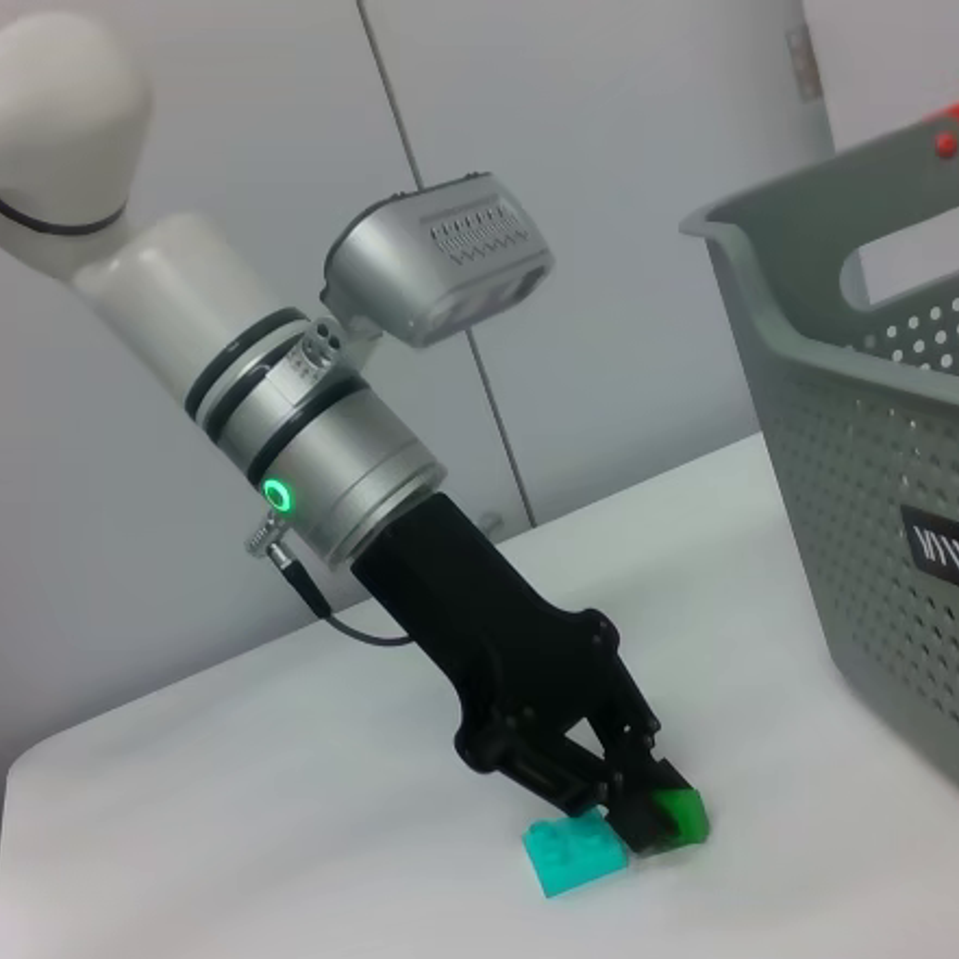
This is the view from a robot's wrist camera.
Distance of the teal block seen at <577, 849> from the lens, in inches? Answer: It's 19.0 in away.
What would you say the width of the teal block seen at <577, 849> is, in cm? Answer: Close to 3.1 cm.
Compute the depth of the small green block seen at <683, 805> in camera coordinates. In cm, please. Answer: 47.3 cm.
